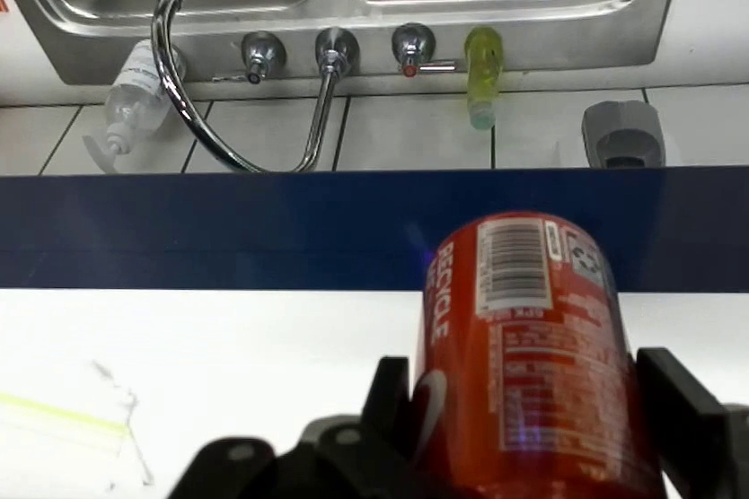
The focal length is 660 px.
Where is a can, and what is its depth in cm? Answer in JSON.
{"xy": [532, 429], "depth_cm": 12.6}
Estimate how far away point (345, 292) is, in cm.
26.0
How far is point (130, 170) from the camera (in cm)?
86.4
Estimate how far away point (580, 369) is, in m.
0.14
